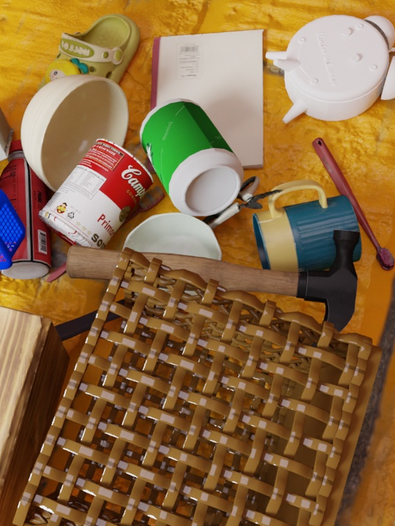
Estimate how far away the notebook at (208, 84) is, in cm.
88.5
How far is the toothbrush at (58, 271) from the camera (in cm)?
83.9
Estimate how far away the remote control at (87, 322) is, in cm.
76.7
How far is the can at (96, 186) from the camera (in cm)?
80.4
